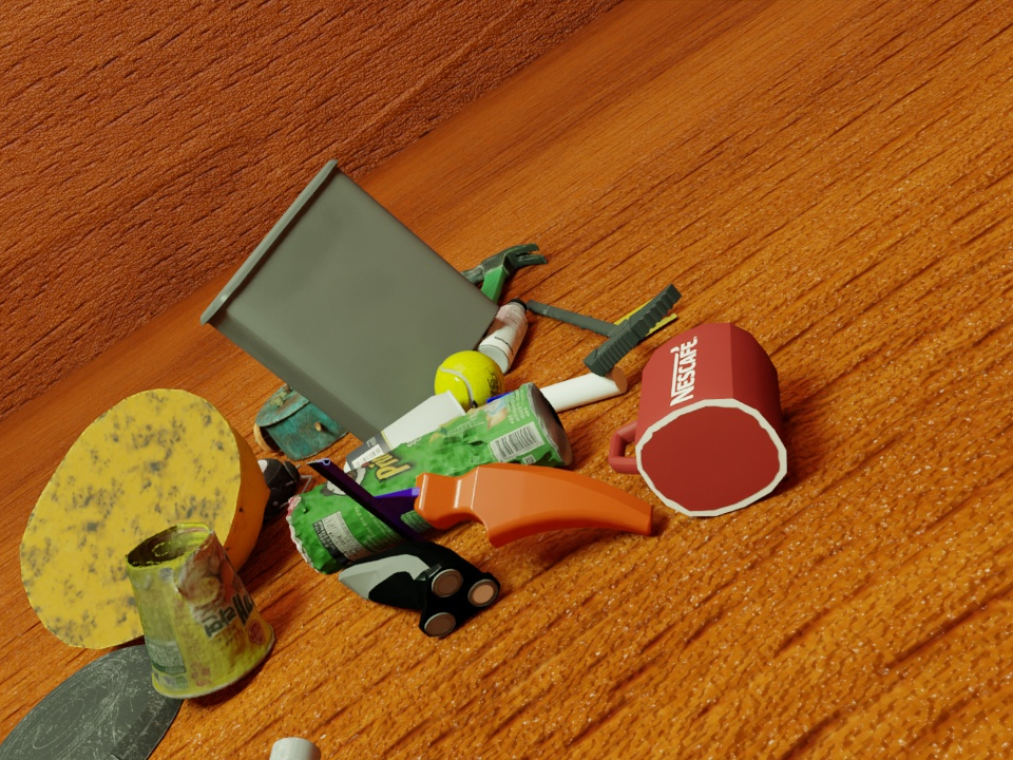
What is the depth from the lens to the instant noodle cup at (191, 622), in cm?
75.5
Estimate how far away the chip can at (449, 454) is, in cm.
76.0
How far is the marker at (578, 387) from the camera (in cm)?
83.0
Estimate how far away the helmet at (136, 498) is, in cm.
92.4
